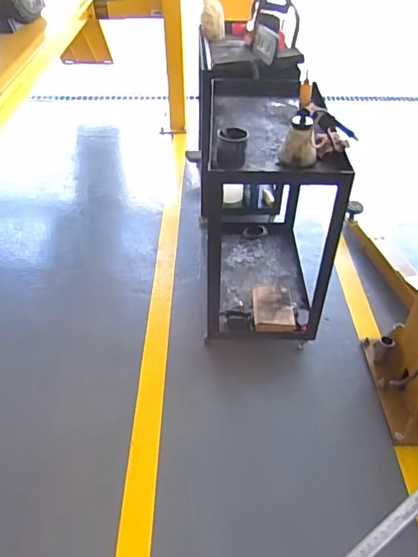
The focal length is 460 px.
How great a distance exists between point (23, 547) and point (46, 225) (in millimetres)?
1777

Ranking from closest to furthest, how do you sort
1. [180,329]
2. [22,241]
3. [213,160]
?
[213,160], [180,329], [22,241]

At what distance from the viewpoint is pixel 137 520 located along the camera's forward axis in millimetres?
1465

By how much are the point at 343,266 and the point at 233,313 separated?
81.3 cm

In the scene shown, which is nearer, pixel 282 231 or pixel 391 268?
pixel 391 268

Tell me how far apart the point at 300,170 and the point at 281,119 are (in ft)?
1.163

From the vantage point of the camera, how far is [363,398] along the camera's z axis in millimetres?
1704

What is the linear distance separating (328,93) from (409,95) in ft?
1.746

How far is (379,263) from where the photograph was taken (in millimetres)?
2297

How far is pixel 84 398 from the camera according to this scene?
183.5 centimetres

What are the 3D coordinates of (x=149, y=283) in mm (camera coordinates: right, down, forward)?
(-298, 25, 2323)

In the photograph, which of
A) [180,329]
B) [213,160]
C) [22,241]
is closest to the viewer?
[213,160]

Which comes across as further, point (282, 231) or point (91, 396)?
point (282, 231)

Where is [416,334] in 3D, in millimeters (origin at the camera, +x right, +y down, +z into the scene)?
(760, 206, 1680)

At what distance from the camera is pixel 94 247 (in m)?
2.588

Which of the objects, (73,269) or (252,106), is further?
(73,269)

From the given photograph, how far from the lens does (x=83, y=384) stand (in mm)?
1900

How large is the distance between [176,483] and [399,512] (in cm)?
115.1

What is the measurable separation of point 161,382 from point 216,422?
0.980 feet

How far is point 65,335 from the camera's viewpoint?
7.036ft

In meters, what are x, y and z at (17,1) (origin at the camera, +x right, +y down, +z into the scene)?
(-0.915, -1.323, 2.239)

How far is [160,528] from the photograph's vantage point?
1394 mm

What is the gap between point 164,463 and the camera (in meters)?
1.582
